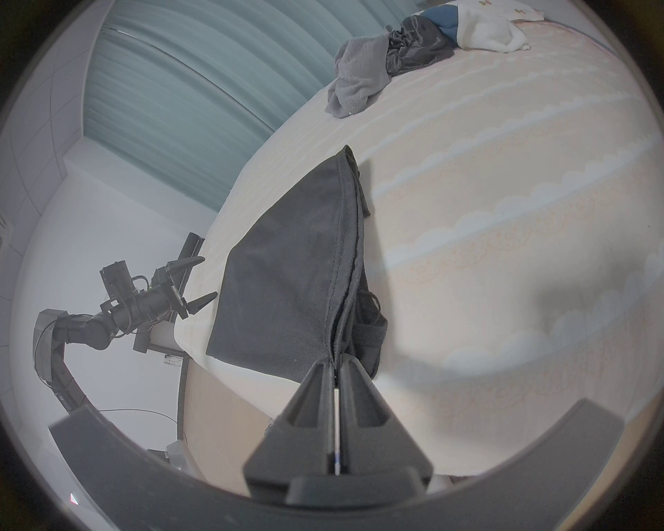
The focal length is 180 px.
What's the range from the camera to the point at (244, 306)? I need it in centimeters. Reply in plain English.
From the viewpoint of this photo, the point at (244, 306) is 21.2 centimeters away.

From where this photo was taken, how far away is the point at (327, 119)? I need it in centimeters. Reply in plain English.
The point at (327, 119) sits 37.3 centimeters from the camera.

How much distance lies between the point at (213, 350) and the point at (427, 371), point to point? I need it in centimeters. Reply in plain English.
Between the point at (213, 350) and the point at (427, 371), the distance is 29.8 centimeters.

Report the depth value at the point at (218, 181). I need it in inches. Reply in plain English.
From where the picture was taken, the point at (218, 181) is about 71.2 inches away.

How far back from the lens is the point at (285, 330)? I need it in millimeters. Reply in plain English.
The range from the camera to the point at (285, 330) is 151 millimeters.

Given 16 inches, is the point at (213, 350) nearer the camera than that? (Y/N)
Y

